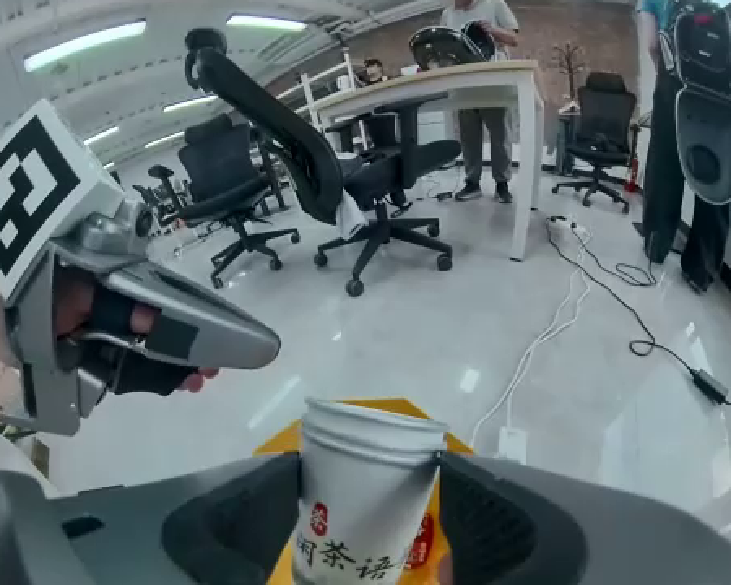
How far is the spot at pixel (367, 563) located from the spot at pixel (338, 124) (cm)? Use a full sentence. Going straight from the spot at pixel (367, 563) to the spot at pixel (338, 124) covers 140.3 centimetres.
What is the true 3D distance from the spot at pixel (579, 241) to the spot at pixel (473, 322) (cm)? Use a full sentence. The straight-line distance between the spot at pixel (579, 241) and the spot at pixel (473, 322) is 92.0 centimetres.
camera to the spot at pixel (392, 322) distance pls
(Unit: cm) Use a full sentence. The camera is separated from the spot at pixel (392, 322) by 79.0 centimetres.
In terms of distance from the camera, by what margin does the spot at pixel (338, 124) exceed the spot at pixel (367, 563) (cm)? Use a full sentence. From the viewpoint, the spot at pixel (338, 124) is farther than the spot at pixel (367, 563) by approximately 104.6 centimetres.
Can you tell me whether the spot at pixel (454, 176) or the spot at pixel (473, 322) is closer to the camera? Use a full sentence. In the comparison between the spot at pixel (454, 176) and the spot at pixel (473, 322), the closer to the camera is the spot at pixel (473, 322).
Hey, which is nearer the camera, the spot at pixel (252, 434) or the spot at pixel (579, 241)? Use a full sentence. The nearer to the camera, of the spot at pixel (252, 434) and the spot at pixel (579, 241), is the spot at pixel (252, 434).
